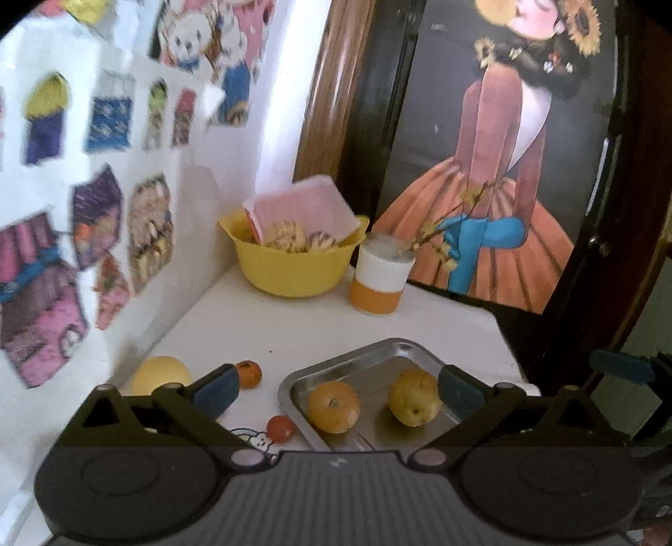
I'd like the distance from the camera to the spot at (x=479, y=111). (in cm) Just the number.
60.3

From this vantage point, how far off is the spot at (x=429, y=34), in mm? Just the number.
528

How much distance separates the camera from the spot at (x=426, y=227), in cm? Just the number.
75.3

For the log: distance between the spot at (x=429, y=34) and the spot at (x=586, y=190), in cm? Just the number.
59.5

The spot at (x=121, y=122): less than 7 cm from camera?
No.

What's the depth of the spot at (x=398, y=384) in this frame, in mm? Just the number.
283

